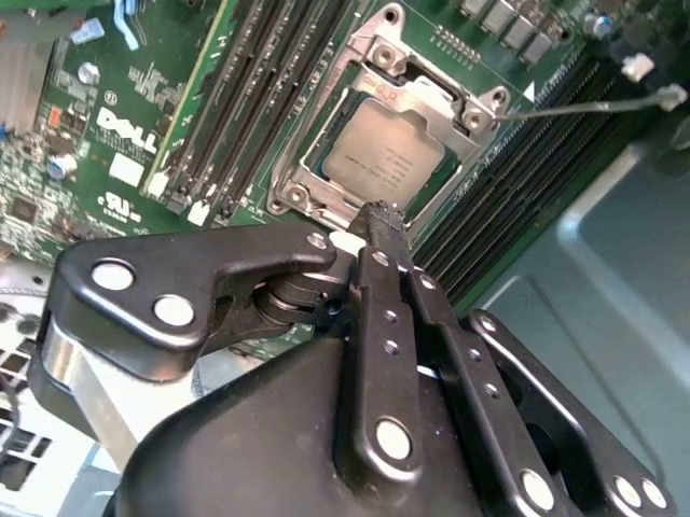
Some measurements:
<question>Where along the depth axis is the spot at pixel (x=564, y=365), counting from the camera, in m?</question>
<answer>Maybe 0.169 metres.</answer>
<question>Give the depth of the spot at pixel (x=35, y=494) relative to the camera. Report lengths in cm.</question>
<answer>About 19.9 centimetres from the camera.</answer>
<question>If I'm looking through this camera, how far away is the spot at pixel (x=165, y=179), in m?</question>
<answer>The spot at pixel (x=165, y=179) sits about 0.180 metres away.</answer>
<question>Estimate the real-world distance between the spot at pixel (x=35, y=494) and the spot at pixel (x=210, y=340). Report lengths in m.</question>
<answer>Roughly 0.183 metres.</answer>
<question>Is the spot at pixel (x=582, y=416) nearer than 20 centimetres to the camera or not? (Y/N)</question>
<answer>Y</answer>
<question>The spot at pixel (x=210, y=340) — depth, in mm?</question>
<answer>Looks like 94 millimetres.</answer>
